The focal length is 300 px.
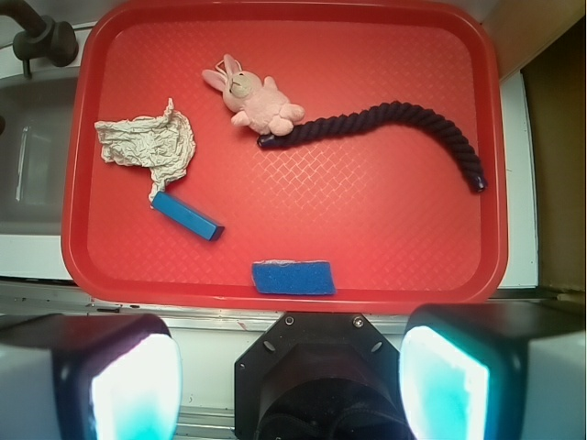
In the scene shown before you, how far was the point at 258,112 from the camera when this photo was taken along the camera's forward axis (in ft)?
0.864

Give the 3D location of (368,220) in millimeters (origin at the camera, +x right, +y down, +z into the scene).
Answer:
(82, -4, 278)

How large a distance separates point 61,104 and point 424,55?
0.372 meters

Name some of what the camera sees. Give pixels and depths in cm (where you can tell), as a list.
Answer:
- blue block [187, 216]: 25.7 cm
- tray [276, 10]
- cloth [147, 143]: 26.8 cm

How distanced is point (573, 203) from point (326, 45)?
0.268 m

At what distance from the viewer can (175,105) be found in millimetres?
292

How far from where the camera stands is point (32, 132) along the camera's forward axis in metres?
0.296

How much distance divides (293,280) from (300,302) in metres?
0.021

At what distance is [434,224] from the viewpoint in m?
0.276

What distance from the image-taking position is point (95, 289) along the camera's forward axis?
0.885 feet

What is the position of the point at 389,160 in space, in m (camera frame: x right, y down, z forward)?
(0.103, -0.059, 0.281)

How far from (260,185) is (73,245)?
18.5 centimetres

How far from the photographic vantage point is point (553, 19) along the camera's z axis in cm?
19.9

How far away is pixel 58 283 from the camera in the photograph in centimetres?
28.7

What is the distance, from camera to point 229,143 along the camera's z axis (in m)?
0.287
